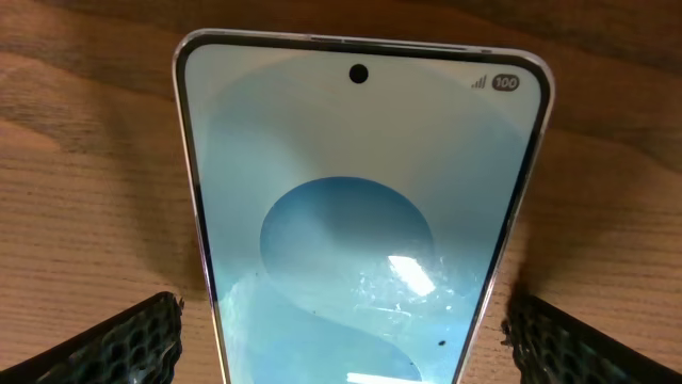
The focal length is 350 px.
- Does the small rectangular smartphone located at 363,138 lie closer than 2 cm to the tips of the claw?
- no
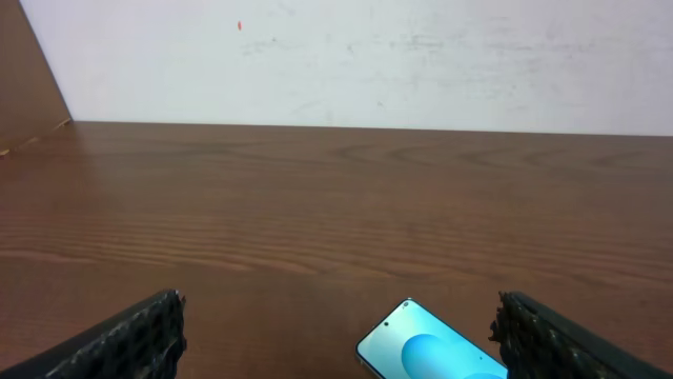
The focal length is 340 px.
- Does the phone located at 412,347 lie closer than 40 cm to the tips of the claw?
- yes
